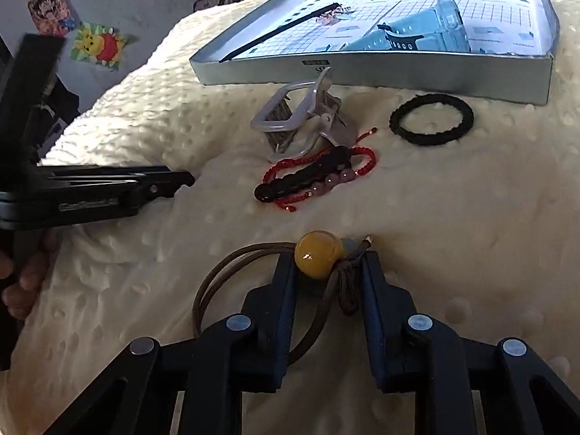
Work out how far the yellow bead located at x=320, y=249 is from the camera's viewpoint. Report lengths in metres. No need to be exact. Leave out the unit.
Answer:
0.11
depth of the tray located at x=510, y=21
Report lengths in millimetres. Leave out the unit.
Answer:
236
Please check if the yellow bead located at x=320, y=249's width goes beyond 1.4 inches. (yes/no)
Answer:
No.
